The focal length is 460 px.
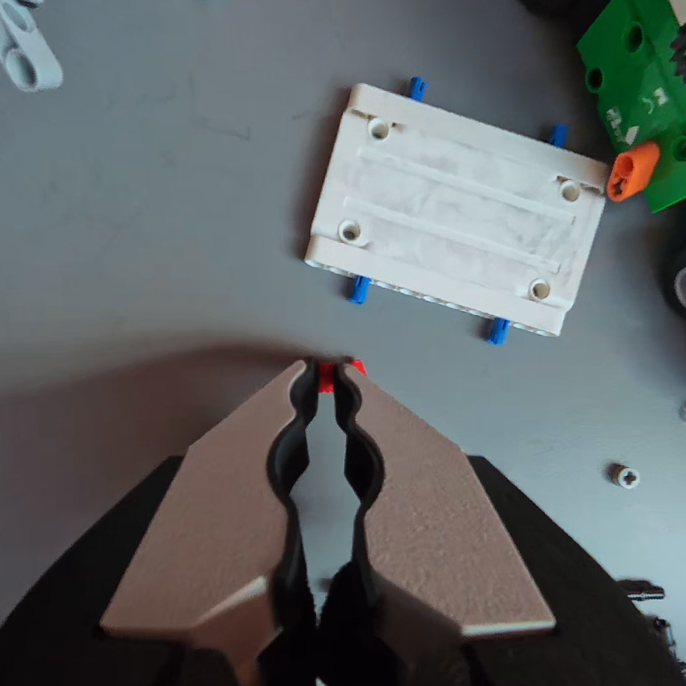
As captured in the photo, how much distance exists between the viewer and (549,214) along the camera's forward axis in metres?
0.159

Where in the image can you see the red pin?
(326, 376)

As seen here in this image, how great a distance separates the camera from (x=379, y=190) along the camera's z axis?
0.155 m

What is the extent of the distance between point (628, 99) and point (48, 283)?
0.602ft

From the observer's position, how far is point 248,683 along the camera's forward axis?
133mm

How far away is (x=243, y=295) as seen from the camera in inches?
6.13

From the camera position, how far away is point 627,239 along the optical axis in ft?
0.551

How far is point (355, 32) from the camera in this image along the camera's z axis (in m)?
0.167

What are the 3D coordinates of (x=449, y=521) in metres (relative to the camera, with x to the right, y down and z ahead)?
(0.019, 0.032, 0.077)

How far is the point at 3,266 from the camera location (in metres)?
0.150

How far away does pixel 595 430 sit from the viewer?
0.160m

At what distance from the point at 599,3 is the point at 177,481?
16.9cm

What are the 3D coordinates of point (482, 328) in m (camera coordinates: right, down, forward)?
(0.047, -0.002, 0.161)
